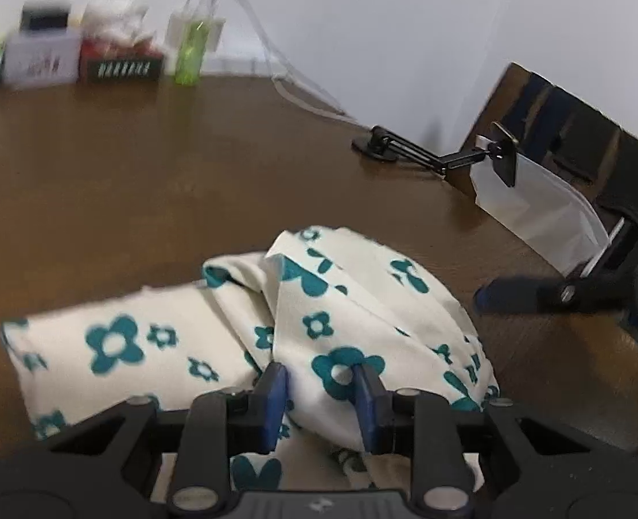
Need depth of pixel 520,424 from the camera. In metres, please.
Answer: 0.082 metres.
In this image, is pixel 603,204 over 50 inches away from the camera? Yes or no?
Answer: No.
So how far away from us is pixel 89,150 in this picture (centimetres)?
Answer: 32.5 centimetres.
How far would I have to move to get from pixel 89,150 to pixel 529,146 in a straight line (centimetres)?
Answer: 77.9 centimetres.
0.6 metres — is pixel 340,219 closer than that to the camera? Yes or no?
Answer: Yes.
